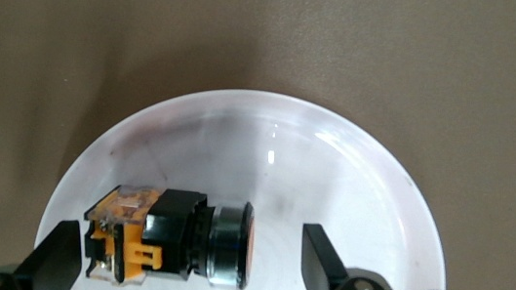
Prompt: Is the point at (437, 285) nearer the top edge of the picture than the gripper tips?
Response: no

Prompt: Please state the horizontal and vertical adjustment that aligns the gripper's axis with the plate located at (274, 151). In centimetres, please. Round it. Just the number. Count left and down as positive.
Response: (-4, -3)

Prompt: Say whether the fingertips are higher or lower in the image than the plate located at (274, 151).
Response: lower

